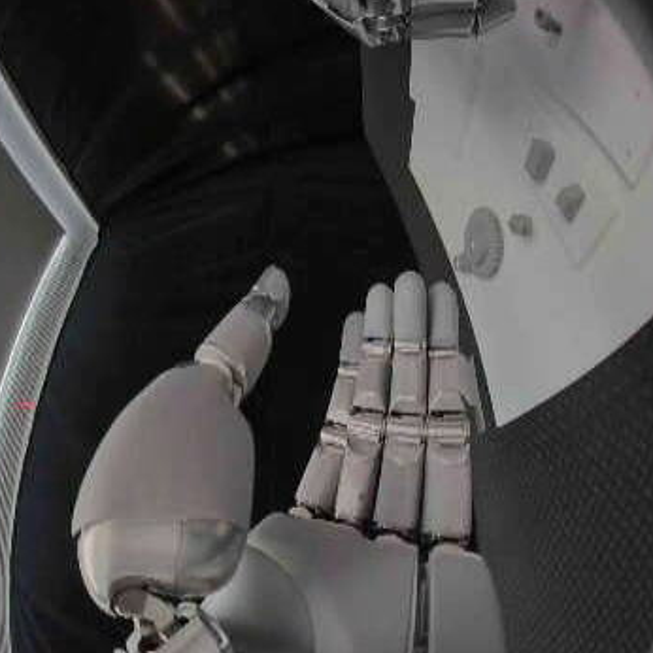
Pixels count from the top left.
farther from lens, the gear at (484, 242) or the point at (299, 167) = point at (299, 167)
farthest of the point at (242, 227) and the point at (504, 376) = point at (242, 227)
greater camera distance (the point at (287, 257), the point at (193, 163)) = point at (193, 163)
